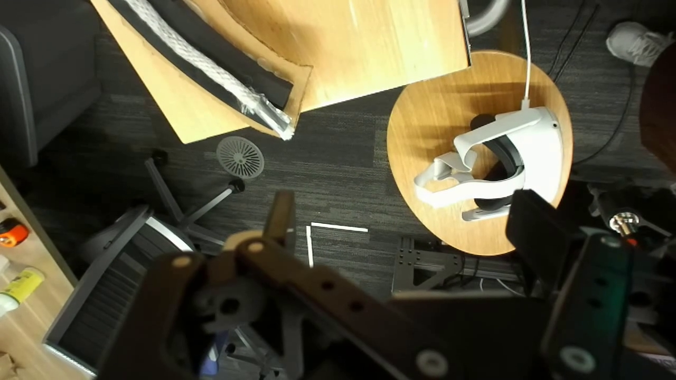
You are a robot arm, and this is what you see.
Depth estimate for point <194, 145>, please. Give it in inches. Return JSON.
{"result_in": 69.9}
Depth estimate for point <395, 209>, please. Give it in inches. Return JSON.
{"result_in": 70.6}
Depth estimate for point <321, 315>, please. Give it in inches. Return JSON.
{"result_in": 3.4}
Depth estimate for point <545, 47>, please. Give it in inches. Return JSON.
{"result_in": 49.7}
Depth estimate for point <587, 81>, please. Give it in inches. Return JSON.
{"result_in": 50.8}
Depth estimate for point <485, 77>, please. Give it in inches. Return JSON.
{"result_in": 22.8}
